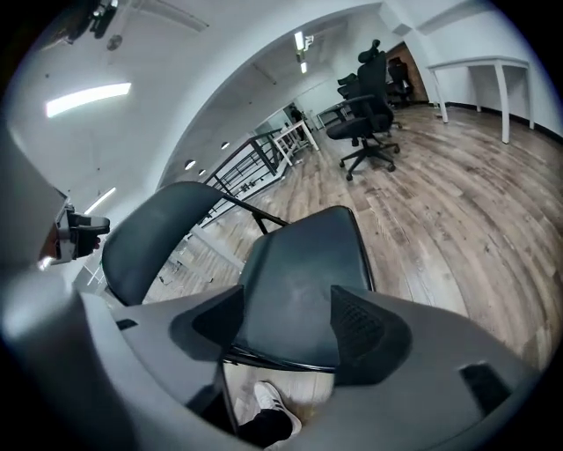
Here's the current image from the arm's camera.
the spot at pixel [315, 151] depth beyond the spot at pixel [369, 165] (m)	1.67
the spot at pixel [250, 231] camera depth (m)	1.67
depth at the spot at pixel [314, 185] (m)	1.53
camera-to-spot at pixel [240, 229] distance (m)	1.92
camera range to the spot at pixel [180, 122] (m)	2.11
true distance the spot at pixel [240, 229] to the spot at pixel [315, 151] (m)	2.41
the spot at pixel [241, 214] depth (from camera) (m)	2.50
